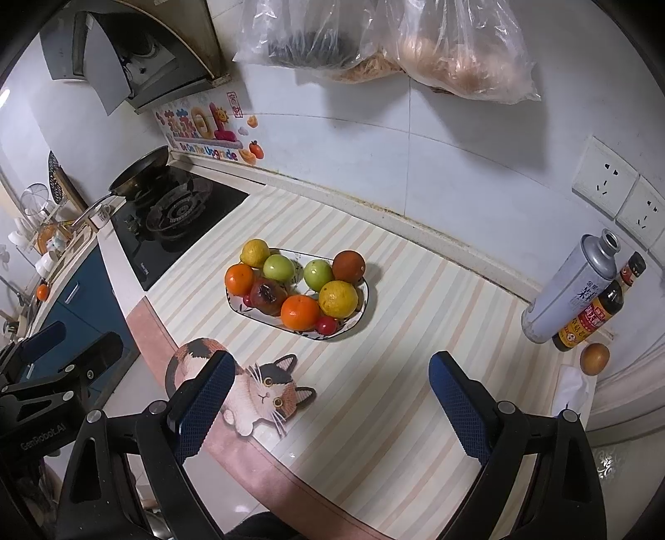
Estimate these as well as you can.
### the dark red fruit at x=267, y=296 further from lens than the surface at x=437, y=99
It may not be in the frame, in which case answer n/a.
yes

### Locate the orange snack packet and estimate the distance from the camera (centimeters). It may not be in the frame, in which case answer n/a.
n/a

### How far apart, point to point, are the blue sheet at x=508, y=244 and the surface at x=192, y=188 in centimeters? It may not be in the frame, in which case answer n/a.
n/a

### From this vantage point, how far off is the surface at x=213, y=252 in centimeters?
58.1 centimeters

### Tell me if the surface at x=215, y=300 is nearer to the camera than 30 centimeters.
no

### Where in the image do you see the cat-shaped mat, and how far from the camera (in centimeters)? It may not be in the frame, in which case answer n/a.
x=258, y=389, 38.7 centimeters

